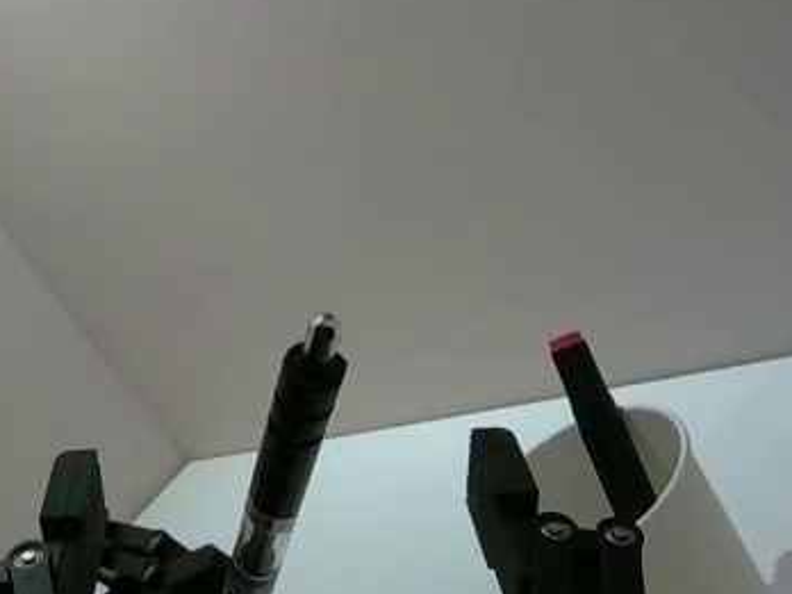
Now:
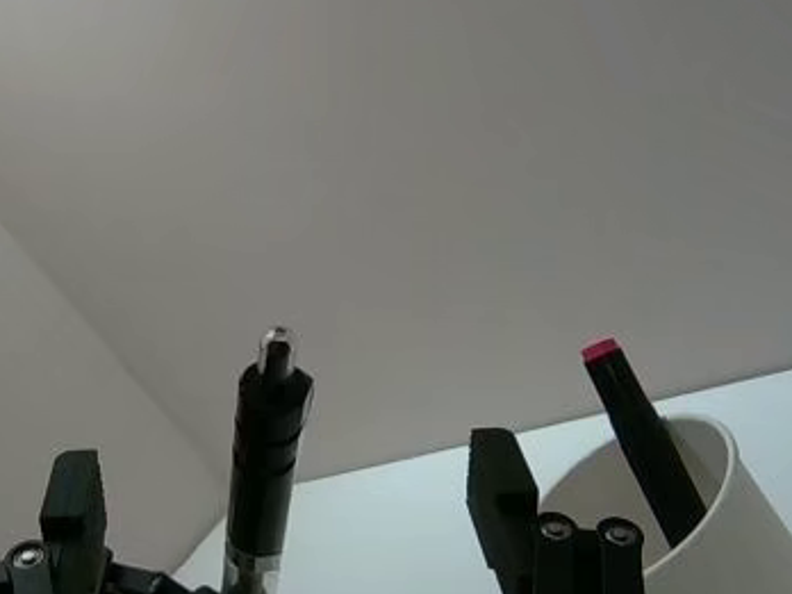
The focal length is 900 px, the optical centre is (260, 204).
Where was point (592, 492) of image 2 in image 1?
[554, 474]
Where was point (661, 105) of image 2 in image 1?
[634, 111]
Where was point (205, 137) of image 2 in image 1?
[187, 110]
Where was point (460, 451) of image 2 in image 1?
[421, 429]
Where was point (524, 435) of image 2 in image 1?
[478, 416]
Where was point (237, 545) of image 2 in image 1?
[259, 505]
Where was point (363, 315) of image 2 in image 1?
[330, 292]
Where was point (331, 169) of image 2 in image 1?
[309, 150]
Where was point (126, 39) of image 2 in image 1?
[113, 8]
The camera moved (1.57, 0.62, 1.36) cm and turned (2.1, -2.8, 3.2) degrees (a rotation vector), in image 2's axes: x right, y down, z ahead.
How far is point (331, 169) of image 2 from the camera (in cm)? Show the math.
Match in image 1: (309, 150)
Lens distortion: small
With the camera's turn undone = (309, 150) rotated by (-2.1, 2.8, -3.2) degrees = (351, 179)
Disparity in x = 351 - 331 = 20 px
Pixels from centre = 351 - 260 = 91 px
Depth = (focal length · move right - pixels from centre · move ahead) / disparity = (900 · 1.57 - 91 · 1.36) / 20 = (1413 - 123.76) / 20 = 1289.24 / 20 = 64.5 cm
